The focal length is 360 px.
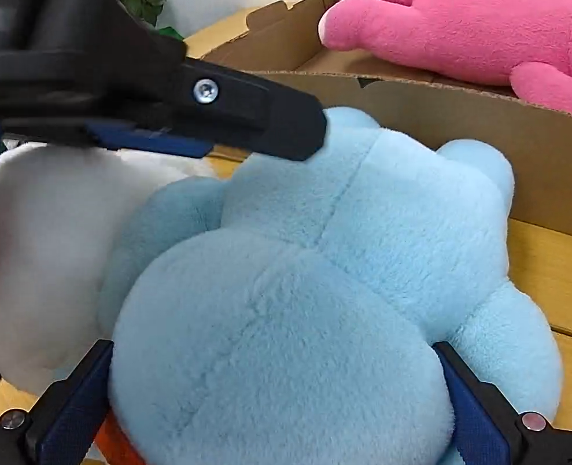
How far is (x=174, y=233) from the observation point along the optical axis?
0.416 ft

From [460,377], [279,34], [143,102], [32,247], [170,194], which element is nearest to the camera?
[143,102]

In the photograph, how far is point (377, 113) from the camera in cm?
18.6

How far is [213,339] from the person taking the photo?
0.087m

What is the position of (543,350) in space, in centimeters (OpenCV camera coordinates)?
(8.7, 3.9, 9.1)

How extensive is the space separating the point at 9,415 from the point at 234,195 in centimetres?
10.4

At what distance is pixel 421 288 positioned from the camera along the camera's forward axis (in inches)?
4.08

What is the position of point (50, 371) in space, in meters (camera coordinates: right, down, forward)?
(-0.095, 0.056, 0.113)

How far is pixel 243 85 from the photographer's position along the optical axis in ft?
0.259

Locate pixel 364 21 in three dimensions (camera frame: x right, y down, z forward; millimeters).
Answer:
(79, -209, 301)

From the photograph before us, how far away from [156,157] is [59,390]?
0.130 metres

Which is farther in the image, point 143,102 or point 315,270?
point 315,270

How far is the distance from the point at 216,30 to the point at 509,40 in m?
0.706

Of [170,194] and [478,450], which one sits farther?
[170,194]

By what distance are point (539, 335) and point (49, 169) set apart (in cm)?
19.5

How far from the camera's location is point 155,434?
8.0 centimetres

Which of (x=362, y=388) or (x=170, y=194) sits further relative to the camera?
(x=170, y=194)

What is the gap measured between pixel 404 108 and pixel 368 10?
0.199 meters

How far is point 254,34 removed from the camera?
322 mm

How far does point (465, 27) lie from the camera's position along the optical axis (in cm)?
25.1

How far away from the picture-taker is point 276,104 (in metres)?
0.089

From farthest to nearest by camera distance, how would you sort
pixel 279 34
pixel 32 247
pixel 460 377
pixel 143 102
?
pixel 279 34, pixel 32 247, pixel 460 377, pixel 143 102
